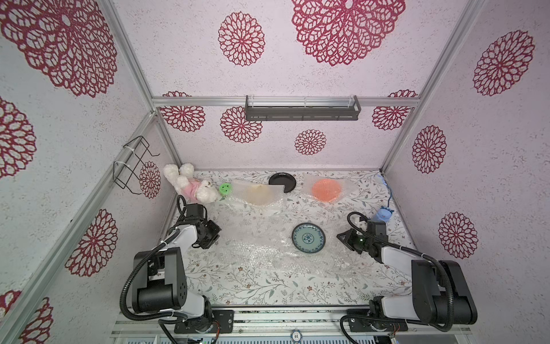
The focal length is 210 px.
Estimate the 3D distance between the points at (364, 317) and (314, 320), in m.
0.179
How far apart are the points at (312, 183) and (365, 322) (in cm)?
64.7
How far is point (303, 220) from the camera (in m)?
1.028
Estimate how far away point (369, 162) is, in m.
1.248
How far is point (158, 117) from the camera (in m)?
0.973
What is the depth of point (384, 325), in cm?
69.3
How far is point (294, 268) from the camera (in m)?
0.858
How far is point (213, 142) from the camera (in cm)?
113.2
